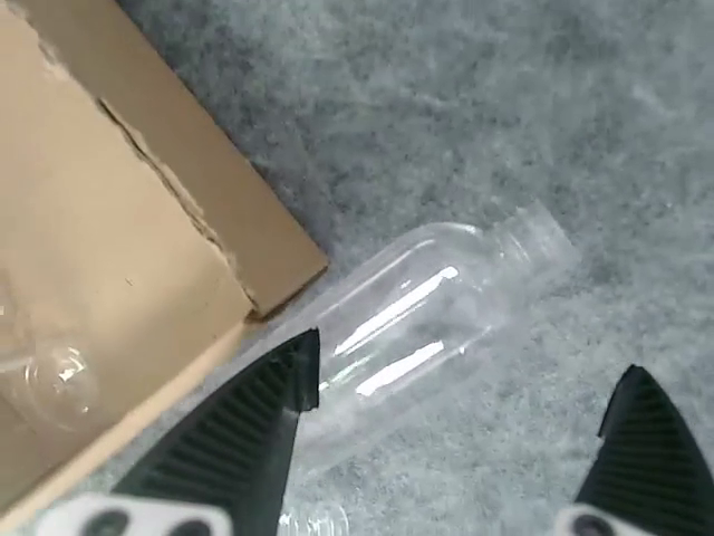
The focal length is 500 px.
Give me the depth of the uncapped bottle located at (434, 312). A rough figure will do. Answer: Approx. 16 cm
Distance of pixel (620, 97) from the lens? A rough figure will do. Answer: Approx. 13 cm
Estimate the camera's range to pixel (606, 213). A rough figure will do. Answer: Approx. 14 cm
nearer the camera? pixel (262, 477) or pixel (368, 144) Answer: Pixel (262, 477)
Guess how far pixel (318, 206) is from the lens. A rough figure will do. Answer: Approx. 16 cm
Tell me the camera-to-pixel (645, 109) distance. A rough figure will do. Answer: Approx. 13 cm
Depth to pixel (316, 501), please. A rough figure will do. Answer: Approx. 19 cm
